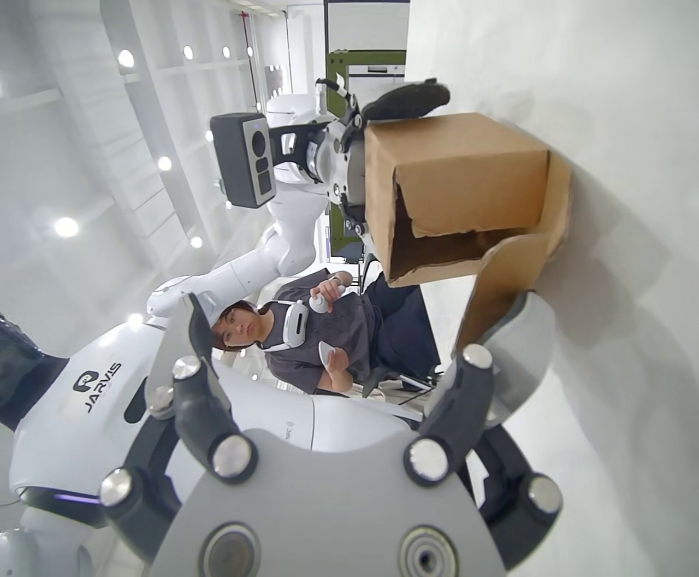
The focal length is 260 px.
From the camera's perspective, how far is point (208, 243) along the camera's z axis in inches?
221.22

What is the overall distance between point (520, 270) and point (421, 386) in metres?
0.900

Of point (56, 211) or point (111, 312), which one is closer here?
point (56, 211)

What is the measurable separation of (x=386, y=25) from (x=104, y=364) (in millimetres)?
1754

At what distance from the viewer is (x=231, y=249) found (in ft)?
20.733

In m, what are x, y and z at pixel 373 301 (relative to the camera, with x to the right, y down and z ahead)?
(0.122, 0.097, 0.980)

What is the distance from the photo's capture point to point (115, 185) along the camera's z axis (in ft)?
12.759

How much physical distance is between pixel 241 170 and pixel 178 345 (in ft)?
0.505

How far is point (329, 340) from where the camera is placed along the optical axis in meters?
0.952

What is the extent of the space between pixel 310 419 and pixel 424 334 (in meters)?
0.391

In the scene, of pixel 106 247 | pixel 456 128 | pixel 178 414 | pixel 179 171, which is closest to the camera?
pixel 178 414

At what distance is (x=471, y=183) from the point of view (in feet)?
0.400

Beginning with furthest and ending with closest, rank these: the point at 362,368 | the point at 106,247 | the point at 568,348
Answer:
the point at 106,247 > the point at 362,368 > the point at 568,348

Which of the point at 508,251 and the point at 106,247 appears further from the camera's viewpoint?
the point at 106,247

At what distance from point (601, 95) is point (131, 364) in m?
0.538

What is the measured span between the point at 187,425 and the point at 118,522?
0.023 m

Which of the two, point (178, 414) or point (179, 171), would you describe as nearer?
point (178, 414)

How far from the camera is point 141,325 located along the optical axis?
0.457 meters

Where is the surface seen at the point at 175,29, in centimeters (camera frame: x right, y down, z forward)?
(-293.1, -435.6, 424.9)

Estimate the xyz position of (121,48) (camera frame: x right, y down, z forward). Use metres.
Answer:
(-3.435, -3.563, 3.694)

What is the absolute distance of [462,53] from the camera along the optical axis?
0.219 metres

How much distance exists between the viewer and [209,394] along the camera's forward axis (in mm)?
71

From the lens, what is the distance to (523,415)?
0.472 feet
